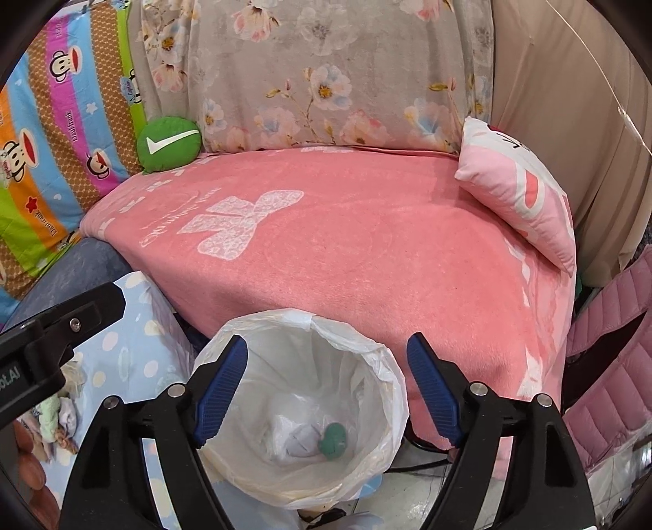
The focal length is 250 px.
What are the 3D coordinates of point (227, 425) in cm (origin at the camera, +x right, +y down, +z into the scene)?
(-13.8, 20.8, 28.4)

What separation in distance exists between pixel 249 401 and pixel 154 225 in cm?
50.2

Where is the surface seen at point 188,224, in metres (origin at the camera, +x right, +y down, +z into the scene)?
(-0.328, -0.116, 0.522)

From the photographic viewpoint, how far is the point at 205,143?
103.6 cm

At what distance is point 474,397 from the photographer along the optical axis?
6.9 cm

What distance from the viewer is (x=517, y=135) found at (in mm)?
518

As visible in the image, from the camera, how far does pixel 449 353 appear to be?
0.28 m

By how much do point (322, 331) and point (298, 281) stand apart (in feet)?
0.30

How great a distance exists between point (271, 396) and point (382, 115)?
2.782 feet

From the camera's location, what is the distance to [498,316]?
0.944 ft

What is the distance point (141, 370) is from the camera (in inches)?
11.48

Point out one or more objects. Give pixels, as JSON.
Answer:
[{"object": "pink jacket", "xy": [611, 367]}]

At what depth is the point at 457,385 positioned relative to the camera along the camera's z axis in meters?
0.08

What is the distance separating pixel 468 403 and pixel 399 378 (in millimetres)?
200

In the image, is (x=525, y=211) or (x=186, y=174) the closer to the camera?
(x=525, y=211)

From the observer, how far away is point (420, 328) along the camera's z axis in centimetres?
29.4

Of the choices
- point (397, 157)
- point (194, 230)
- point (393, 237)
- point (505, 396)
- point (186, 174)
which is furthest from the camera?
point (186, 174)

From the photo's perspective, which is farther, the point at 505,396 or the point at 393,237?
the point at 393,237
